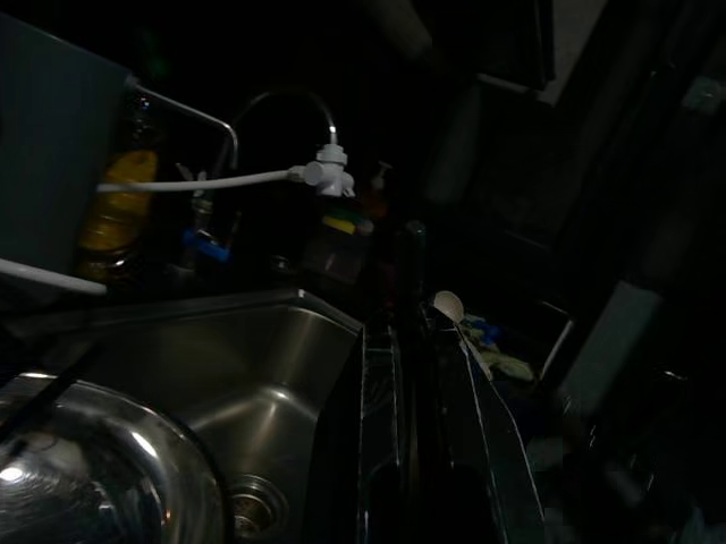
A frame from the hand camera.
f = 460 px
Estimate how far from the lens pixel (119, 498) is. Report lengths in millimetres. About 214 mm.
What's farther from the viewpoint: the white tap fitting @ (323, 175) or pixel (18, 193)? The white tap fitting @ (323, 175), it's more distant.
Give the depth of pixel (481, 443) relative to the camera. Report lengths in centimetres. 6.4 cm.
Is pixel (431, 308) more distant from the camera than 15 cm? No.
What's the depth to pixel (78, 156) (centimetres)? The depth is 39.2 cm.
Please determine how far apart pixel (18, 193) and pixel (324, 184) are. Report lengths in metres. I'd say 0.290 m.
